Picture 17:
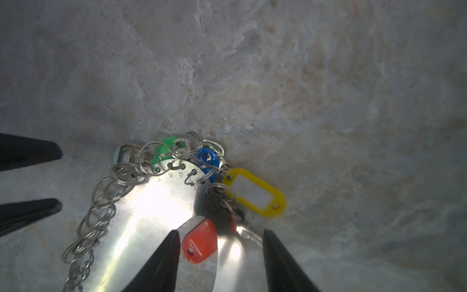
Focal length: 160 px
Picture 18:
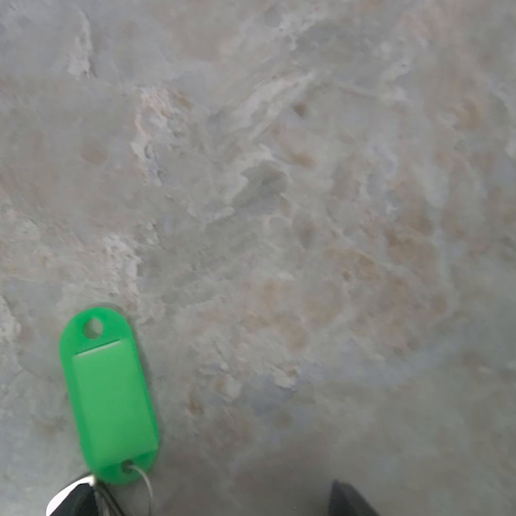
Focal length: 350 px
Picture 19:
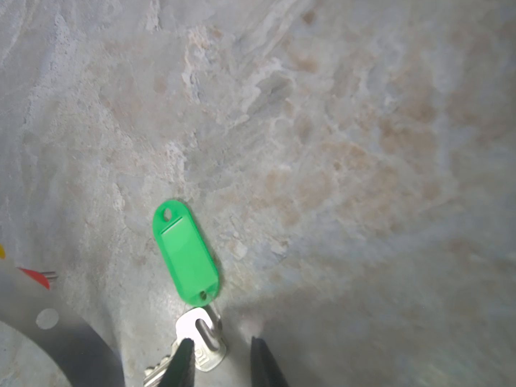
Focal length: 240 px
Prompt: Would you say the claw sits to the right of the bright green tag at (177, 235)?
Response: yes

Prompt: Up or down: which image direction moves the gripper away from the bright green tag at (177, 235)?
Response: down

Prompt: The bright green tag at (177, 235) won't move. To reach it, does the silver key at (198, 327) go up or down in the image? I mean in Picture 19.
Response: up

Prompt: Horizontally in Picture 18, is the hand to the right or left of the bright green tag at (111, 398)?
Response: right

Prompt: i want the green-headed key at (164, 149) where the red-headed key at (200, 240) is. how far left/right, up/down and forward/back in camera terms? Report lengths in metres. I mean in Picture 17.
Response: right: 0.027 meters, then down: 0.064 meters, then back: 0.002 meters

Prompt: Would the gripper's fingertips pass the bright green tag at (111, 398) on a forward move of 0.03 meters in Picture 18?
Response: yes

